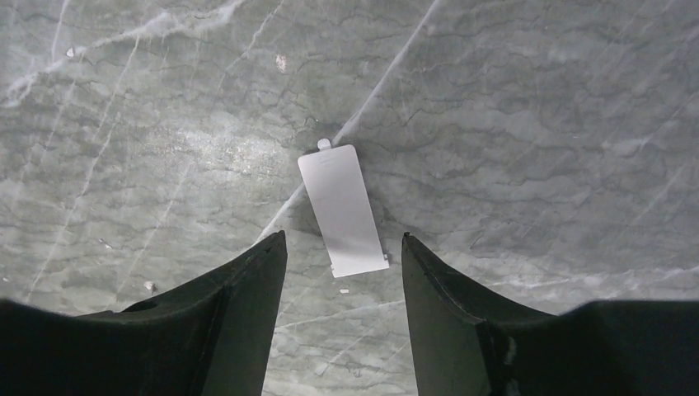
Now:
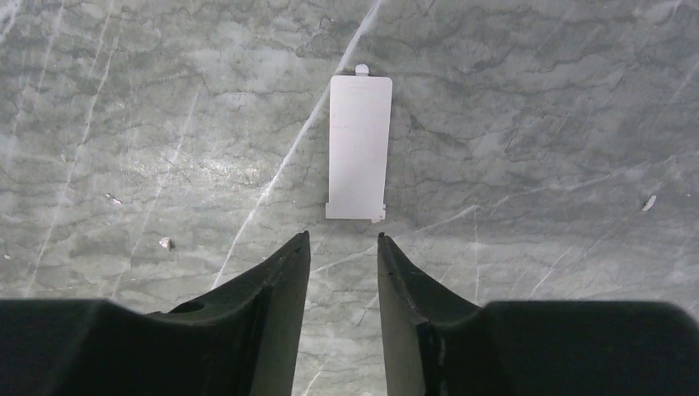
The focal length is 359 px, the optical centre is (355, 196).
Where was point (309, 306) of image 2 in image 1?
[276, 354]
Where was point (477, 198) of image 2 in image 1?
hidden
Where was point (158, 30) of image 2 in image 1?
[157, 111]
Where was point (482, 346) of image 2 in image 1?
on the gripper
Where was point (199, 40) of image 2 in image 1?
[193, 123]
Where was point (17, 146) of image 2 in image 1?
[23, 191]
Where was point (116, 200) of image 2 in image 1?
[107, 245]
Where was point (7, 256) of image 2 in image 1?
[5, 278]
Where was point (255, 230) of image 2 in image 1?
hidden
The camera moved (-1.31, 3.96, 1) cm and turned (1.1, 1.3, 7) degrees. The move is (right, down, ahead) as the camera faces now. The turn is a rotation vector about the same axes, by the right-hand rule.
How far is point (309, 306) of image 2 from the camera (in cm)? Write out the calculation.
In image 1: (276, 354)
Lens distortion: small
Corrected for the turn = (276, 354) rotated by (-1.1, -1.3, -7) degrees = (287, 372)
Shift in y = 372 - 306 = 66 px
Pixels from centre = 372 - 196 = 176 px
Depth = (focal length × move down - pixels from centre × move ahead) / shift = (359 × 3.96 - 176 × 1) / 66 = (1421.64 - 176) / 66 = 1245.64 / 66 = 18.9 cm
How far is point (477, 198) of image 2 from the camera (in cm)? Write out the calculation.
In image 1: hidden, so can't triangulate
Estimated depth ≈ 16.2 cm
